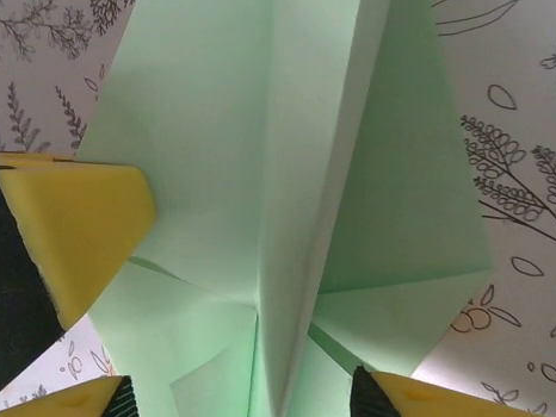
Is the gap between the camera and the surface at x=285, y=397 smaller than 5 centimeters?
No.

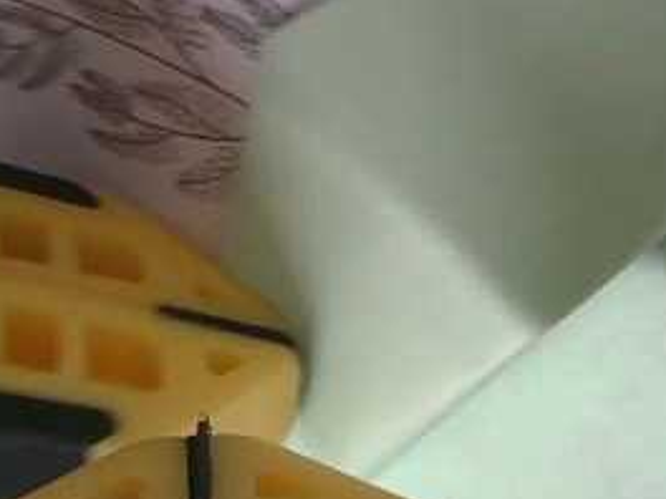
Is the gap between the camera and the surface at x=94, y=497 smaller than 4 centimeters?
No.

